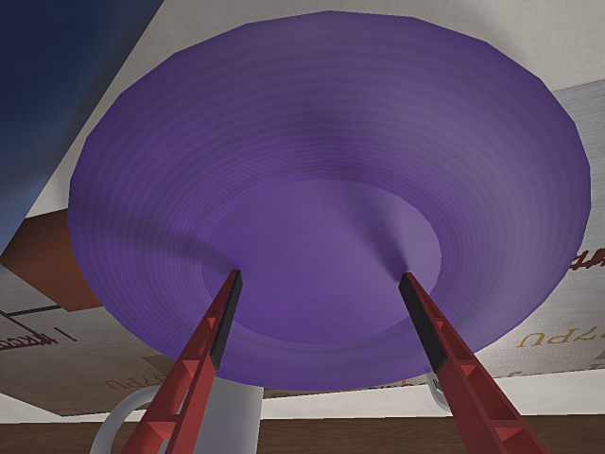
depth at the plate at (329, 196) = 9.3 cm.
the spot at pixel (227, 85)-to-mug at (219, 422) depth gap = 9.9 cm.
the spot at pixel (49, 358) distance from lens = 18.3 cm.
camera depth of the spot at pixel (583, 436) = 44.2 cm.
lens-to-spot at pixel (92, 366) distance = 19.1 cm.
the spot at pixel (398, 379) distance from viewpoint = 16.5 cm.
